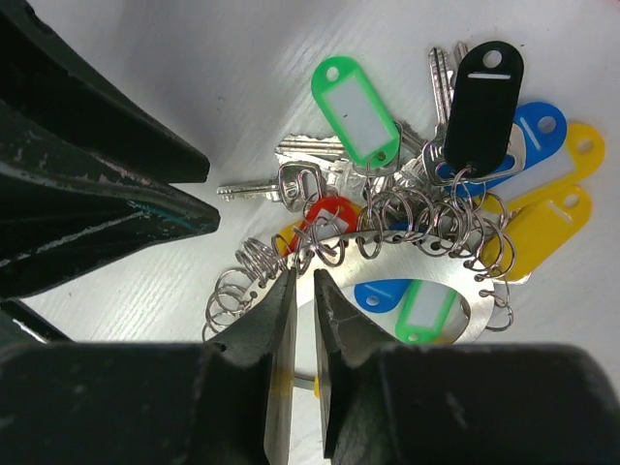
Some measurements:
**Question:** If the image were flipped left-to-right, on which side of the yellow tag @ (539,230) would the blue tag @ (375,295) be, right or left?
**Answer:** Right

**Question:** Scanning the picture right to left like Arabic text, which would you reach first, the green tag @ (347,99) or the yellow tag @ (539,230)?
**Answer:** The yellow tag

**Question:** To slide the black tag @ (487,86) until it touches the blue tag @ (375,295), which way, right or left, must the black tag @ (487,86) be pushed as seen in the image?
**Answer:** Left

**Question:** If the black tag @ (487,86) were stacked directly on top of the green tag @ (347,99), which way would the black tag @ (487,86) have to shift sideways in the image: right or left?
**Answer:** Left

